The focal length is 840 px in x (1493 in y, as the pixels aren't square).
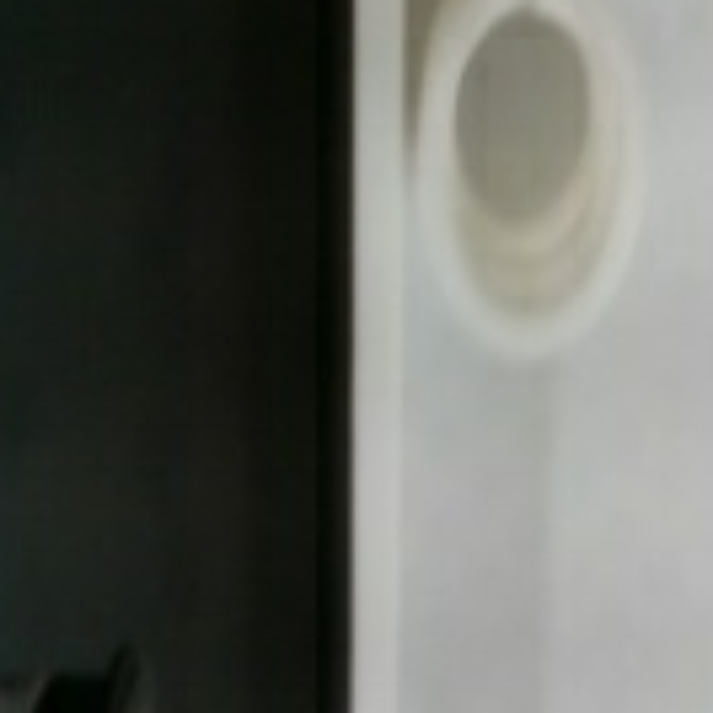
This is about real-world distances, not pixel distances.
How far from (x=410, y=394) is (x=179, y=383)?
42mm

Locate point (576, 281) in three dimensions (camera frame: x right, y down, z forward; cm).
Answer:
(3.8, -0.7, 14.5)

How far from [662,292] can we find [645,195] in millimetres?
11

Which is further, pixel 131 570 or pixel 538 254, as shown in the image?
pixel 131 570

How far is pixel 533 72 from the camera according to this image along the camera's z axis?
14.3 centimetres

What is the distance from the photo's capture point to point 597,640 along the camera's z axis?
0.164m

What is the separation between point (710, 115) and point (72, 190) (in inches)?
4.44

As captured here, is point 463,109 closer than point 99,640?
Yes

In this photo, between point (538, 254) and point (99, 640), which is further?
point (99, 640)

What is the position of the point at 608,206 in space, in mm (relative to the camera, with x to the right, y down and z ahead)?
(44, -15, 145)

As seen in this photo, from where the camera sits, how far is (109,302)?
0.159 metres

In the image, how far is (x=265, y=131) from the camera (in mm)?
151

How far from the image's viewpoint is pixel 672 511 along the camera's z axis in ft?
0.518

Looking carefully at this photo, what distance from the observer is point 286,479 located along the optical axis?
16.3 cm

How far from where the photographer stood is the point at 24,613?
0.173 meters

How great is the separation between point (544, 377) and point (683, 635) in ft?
0.135

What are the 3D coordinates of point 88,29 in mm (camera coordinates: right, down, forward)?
(-45, -31, 149)

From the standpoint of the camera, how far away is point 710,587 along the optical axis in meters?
0.160

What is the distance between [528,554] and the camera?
0.532ft

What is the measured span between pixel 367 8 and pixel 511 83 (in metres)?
0.026

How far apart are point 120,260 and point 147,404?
16 millimetres
